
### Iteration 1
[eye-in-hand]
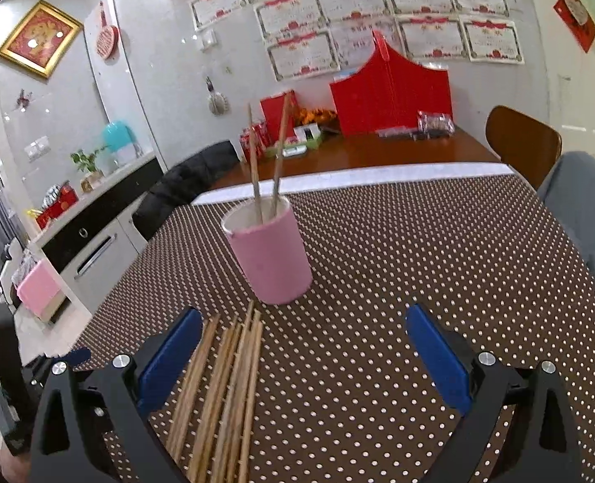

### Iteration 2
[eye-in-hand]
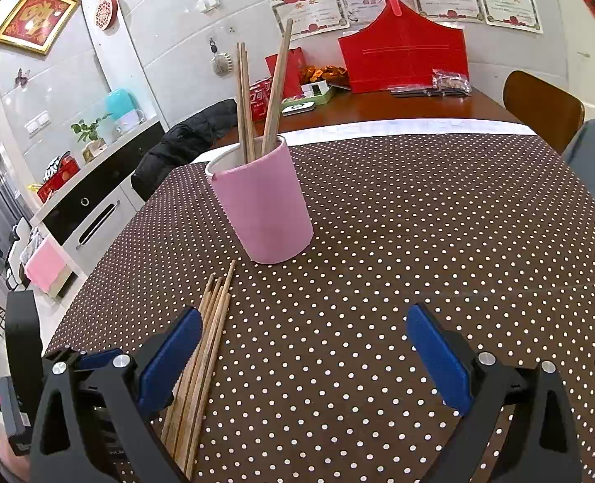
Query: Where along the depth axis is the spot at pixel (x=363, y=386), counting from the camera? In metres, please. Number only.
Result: 0.153
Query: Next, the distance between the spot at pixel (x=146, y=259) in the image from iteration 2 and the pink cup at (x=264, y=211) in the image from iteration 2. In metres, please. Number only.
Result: 0.249
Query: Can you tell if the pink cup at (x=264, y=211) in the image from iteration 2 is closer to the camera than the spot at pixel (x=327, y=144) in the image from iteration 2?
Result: yes
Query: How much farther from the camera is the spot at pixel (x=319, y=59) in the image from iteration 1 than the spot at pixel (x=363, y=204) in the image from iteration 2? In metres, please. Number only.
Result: 0.538
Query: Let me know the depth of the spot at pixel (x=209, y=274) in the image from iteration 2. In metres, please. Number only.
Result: 0.283
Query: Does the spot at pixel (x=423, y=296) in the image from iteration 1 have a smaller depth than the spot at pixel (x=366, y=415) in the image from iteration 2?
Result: no
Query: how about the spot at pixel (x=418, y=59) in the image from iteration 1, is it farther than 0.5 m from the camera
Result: yes
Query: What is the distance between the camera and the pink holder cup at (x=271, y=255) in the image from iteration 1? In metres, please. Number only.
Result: 0.269
